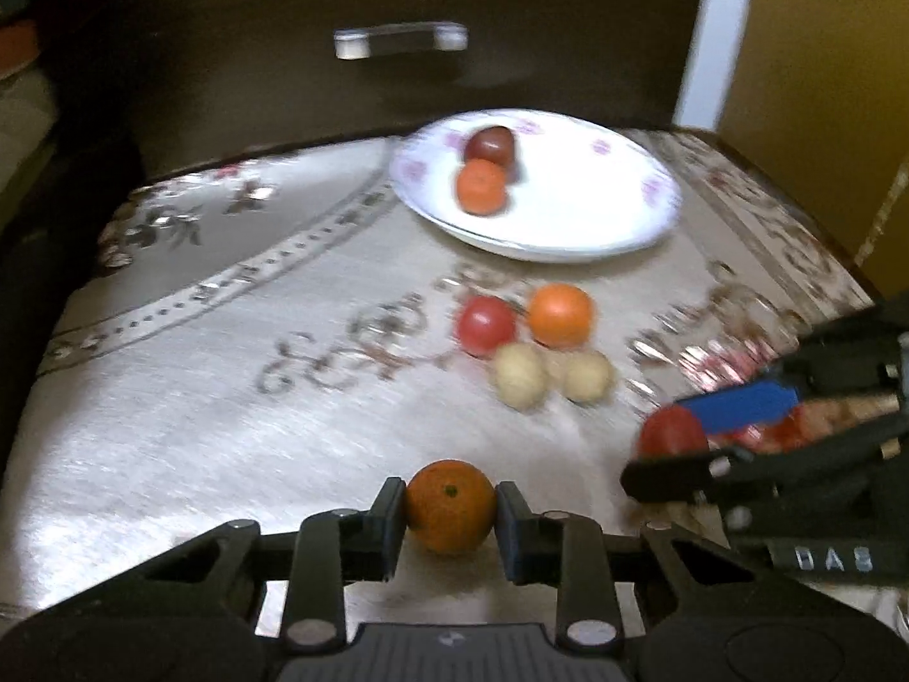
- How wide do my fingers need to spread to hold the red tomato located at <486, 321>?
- 1.1 inches
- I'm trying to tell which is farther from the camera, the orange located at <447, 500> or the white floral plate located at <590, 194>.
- the white floral plate
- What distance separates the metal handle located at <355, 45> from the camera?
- 10.6 inches
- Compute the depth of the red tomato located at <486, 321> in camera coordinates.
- 8.3 inches
